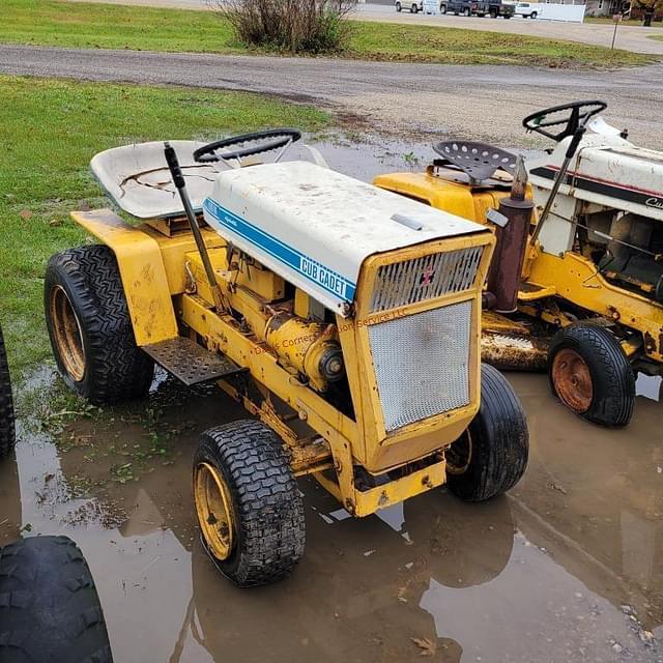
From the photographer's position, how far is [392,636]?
2986 millimetres

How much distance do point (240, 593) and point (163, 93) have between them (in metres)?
12.1

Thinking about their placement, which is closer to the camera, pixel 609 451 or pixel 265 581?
pixel 265 581

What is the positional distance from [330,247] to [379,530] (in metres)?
1.42

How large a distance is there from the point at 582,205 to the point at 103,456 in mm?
3285

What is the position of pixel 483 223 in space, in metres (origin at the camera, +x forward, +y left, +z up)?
(5.12, -0.99, 0.70)

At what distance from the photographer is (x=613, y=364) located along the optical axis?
4.40m

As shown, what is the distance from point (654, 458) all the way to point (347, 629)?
7.11 feet

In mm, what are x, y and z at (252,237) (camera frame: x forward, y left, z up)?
(3340, 336, 397)

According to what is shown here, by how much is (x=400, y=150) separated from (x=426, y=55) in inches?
524

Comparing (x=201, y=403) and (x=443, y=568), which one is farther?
(x=201, y=403)

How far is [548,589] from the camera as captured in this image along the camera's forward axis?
129 inches

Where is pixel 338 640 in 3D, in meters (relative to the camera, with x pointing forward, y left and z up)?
(2.95, -0.03, -1.16)

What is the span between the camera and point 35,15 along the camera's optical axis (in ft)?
83.8

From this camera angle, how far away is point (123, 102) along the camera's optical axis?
12.8 meters

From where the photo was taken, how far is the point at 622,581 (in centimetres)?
336

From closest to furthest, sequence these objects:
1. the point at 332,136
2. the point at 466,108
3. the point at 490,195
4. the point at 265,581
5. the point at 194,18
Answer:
1. the point at 265,581
2. the point at 490,195
3. the point at 332,136
4. the point at 466,108
5. the point at 194,18

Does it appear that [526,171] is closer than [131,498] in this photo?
No

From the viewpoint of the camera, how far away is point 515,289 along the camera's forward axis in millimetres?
4734

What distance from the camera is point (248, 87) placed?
15422 mm

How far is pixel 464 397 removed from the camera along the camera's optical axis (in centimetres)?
309

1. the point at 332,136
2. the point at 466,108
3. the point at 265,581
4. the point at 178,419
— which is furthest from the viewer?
the point at 466,108

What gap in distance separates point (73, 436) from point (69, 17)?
25315 millimetres
